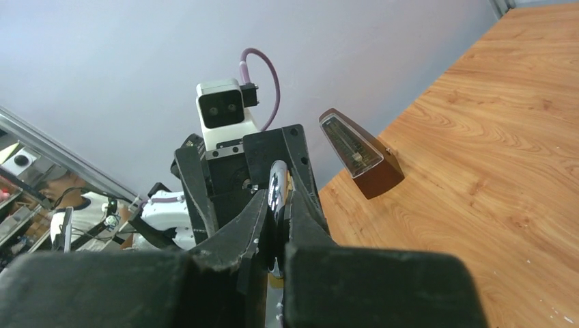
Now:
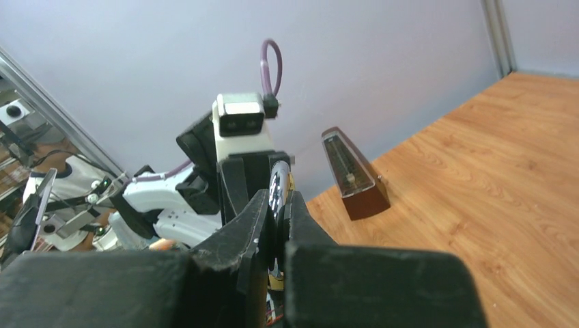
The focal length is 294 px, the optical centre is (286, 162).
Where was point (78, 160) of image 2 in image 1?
[93, 194]
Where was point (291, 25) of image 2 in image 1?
[267, 15]
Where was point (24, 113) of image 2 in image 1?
[31, 160]
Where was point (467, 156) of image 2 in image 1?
[475, 109]
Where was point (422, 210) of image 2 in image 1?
[437, 175]
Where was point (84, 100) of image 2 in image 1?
[84, 135]
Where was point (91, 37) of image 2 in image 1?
[75, 72]
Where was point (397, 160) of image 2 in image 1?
[403, 128]
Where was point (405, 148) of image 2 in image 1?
[410, 114]
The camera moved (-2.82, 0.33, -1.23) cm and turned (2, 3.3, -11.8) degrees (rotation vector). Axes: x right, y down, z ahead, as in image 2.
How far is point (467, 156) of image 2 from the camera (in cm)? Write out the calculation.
Match in image 1: (475, 109)
Lens distortion: small
Corrected for the turn = (475, 109) rotated by (-2, -3.3, 11.8) degrees = (457, 158)
Disparity in x = 457 - 467 = -10 px
Pixels from centre = 457 - 286 = 171 px
Depth = (focal length * move right - pixels from centre * move ahead) / disparity = (294 * (-2.82) - 171 * (-1.23)) / (-10) = (-829.08 - (-210.33)) / (-10) = -618.75 / (-10) = 61.9 cm
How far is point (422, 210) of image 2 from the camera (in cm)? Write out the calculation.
Match in image 1: (437, 175)
Lens distortion: small
Corrected for the turn = (437, 175) rotated by (-2, -3.3, 11.8) degrees = (410, 213)
Disparity in x = 410 - 422 = -12 px
Pixels from centre = 410 - 286 = 124 px
Depth = (focal length * move right - pixels from centre * move ahead) / disparity = (294 * (-2.82) - 124 * (-1.23)) / (-12) = (-829.08 - (-152.52)) / (-12) = -676.56 / (-12) = 56.4 cm
